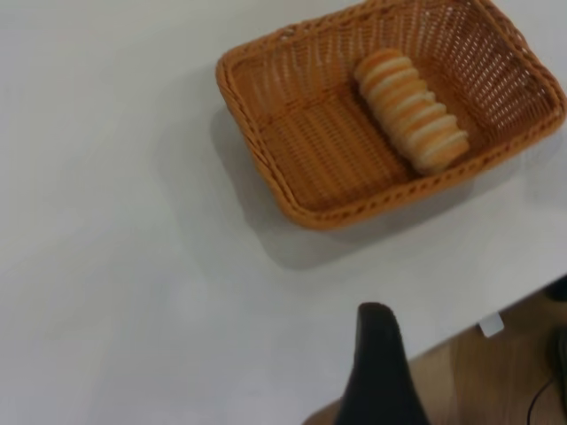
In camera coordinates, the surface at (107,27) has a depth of 24.2 inches.
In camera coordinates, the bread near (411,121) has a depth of 20.0 inches.
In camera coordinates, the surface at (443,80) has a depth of 23.1 inches.
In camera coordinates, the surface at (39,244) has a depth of 19.0 inches.
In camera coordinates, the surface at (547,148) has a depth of 23.9 inches.
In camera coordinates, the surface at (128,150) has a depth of 21.2 inches.
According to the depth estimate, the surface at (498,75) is 21.2 inches from the camera.
